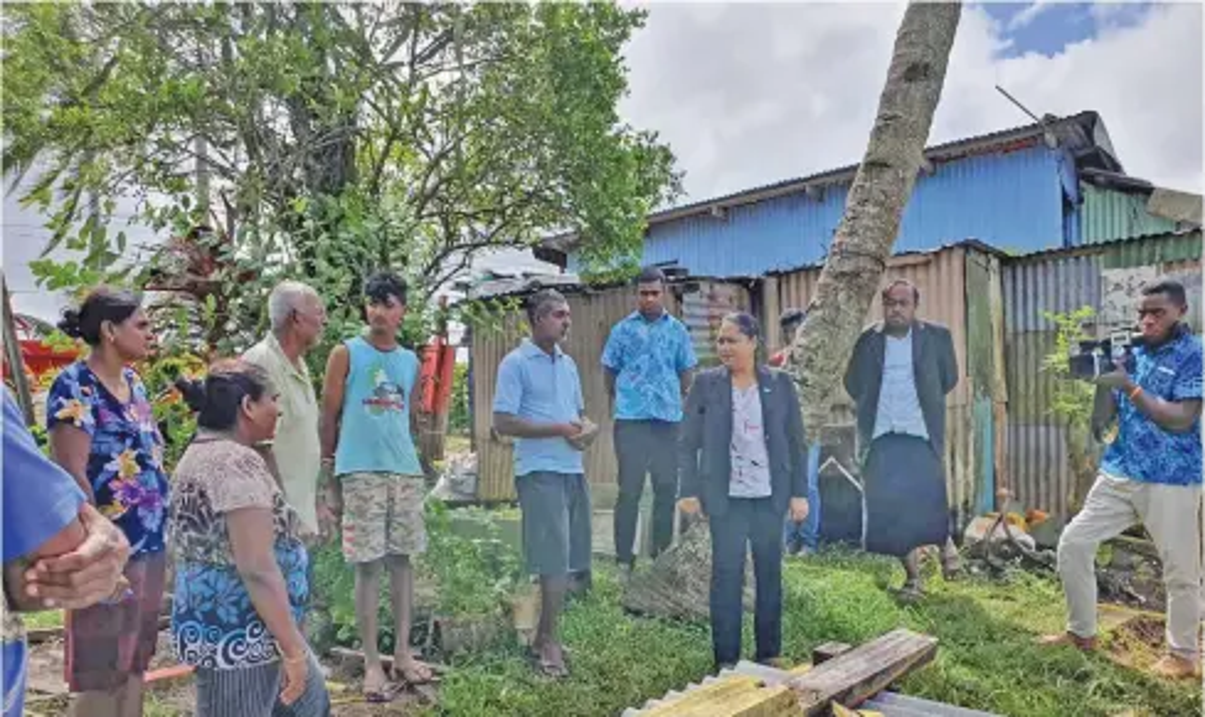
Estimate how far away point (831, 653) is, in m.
3.891
